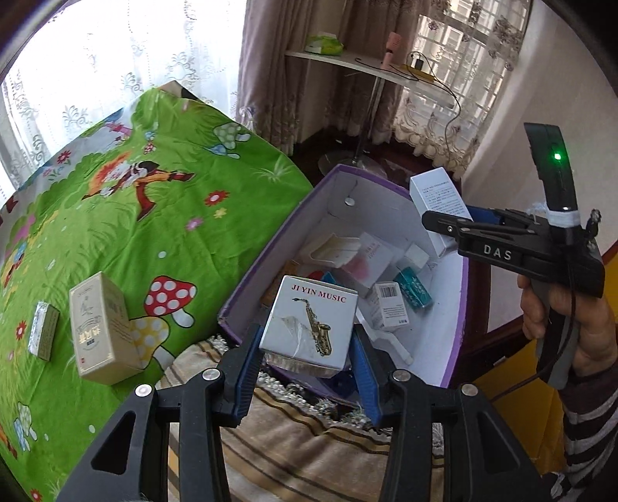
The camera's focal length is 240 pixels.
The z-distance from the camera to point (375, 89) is 883 millimeters.
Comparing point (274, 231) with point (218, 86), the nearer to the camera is point (274, 231).
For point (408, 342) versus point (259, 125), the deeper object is point (259, 125).
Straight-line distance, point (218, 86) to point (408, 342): 1114 millimeters.
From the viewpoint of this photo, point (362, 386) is 84 millimeters away.
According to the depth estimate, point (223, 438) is 109 millimeters from the camera.
